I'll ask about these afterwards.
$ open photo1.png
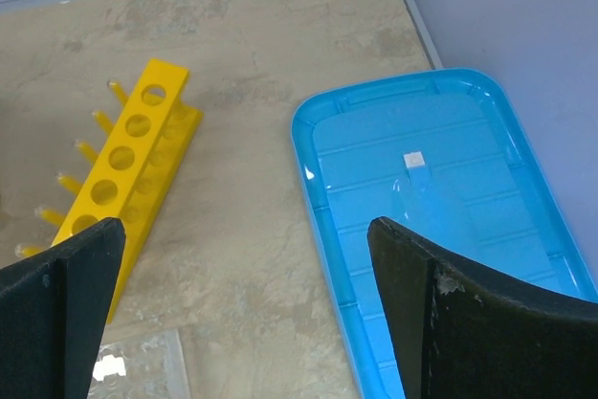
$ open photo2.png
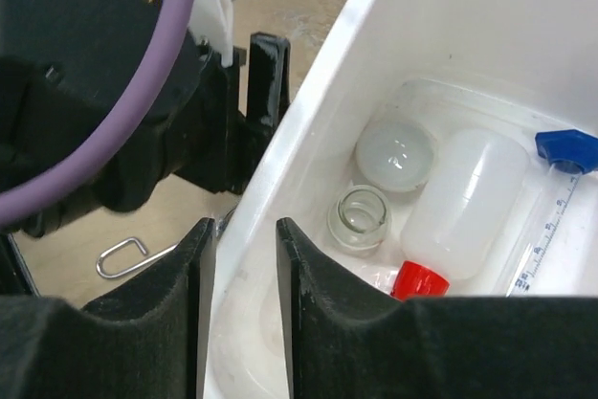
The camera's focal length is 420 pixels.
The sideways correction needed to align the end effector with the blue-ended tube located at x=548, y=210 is 23.2 centimetres right.
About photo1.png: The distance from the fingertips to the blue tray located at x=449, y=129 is 36.8 centimetres.
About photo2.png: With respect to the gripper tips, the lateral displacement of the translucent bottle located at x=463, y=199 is 15.6 centimetres right.
